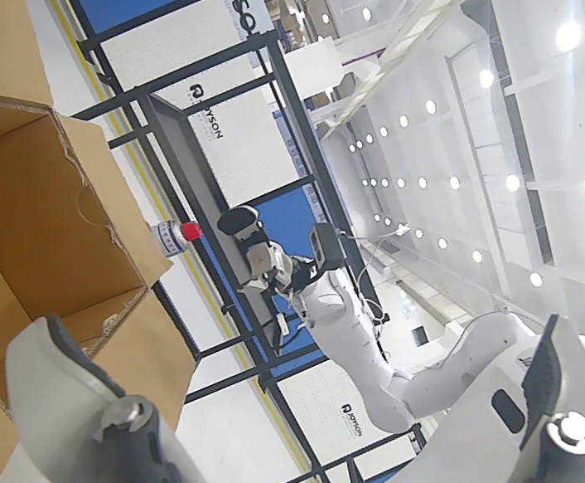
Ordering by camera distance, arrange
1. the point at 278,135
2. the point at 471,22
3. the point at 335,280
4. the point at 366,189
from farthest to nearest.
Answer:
1. the point at 366,189
2. the point at 471,22
3. the point at 278,135
4. the point at 335,280

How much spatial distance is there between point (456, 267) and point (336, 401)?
4.417m

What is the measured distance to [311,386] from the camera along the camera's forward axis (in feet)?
11.222

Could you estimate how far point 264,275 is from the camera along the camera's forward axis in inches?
23.23

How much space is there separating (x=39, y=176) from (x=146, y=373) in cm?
27.0

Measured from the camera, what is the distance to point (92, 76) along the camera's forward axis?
9.954 feet

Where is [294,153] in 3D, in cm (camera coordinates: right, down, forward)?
(2.3, -68.9, 329.0)

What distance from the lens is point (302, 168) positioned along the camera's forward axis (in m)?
3.314

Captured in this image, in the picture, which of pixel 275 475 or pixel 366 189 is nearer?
pixel 275 475

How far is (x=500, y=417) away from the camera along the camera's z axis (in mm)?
383

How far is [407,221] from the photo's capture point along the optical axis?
287.87 inches

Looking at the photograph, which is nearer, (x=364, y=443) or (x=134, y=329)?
(x=134, y=329)

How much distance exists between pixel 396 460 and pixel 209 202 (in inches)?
136.09

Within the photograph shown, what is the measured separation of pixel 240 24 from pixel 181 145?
234.3 cm

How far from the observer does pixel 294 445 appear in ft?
11.110

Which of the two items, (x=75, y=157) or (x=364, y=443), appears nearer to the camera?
(x=75, y=157)

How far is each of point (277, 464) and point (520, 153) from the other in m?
5.162

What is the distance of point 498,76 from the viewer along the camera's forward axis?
214.53 inches

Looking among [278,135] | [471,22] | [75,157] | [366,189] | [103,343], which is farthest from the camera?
[366,189]

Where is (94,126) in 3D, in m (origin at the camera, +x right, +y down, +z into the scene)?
(-0.265, -0.152, 0.597)

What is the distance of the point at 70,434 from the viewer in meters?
0.086

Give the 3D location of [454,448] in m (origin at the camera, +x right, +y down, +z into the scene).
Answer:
(0.185, 0.237, 0.407)

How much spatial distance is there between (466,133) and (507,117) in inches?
28.64
